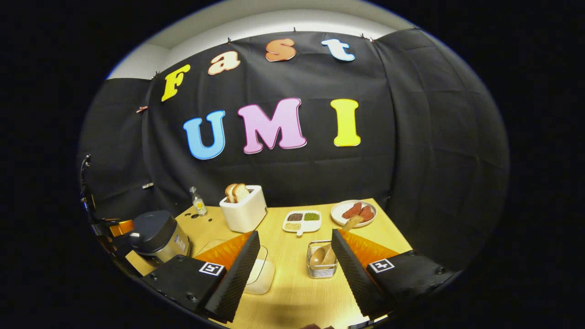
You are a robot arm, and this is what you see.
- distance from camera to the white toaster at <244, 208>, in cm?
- 54.4 centimetres, roughly.
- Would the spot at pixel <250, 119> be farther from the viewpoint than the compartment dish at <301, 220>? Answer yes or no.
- yes
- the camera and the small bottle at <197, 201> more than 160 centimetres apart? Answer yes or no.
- no
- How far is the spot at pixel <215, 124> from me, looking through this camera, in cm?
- It's 79.2 centimetres away.
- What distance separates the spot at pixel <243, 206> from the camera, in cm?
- About 54.1 centimetres.
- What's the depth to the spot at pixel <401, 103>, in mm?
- I'd say 678 millimetres.
